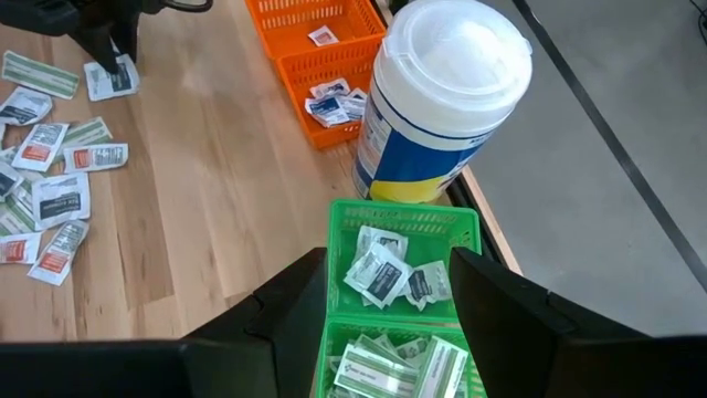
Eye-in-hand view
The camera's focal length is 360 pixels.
What is the distance that the fingertips are from the white packet @ [50, 270]?
=> Roughly 393 millimeters
Is the gripper to the left of the green plastic basket @ [440, 227] in the image? Return a boolean.
=> True
How far is it, along the gripper's heading, from the fingertips to the green plastic basket @ [440, 227]?
=> Roughly 263 millimeters
